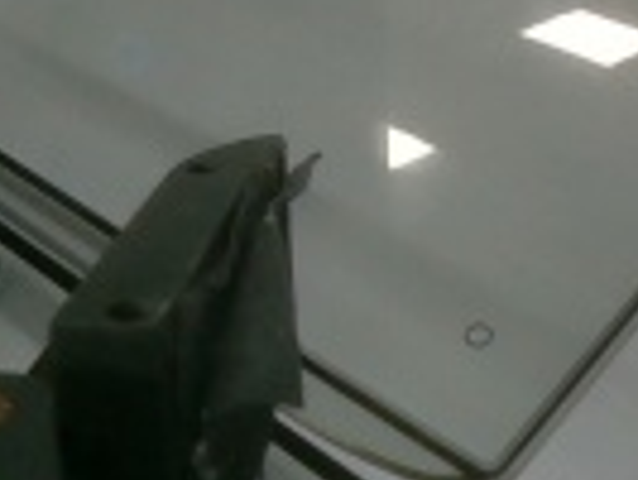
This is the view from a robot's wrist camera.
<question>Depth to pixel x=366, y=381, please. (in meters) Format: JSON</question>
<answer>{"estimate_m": 0.163}</answer>
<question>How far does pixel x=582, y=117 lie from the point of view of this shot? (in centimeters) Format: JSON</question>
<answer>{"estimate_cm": 16.8}</answer>
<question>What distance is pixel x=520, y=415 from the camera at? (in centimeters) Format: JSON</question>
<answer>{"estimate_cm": 14.9}</answer>
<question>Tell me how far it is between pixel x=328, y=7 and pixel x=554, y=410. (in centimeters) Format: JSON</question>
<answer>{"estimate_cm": 9.7}</answer>
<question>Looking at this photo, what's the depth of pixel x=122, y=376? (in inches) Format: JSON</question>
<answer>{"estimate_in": 2.8}</answer>
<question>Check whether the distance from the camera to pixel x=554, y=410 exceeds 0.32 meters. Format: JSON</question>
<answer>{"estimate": false}</answer>
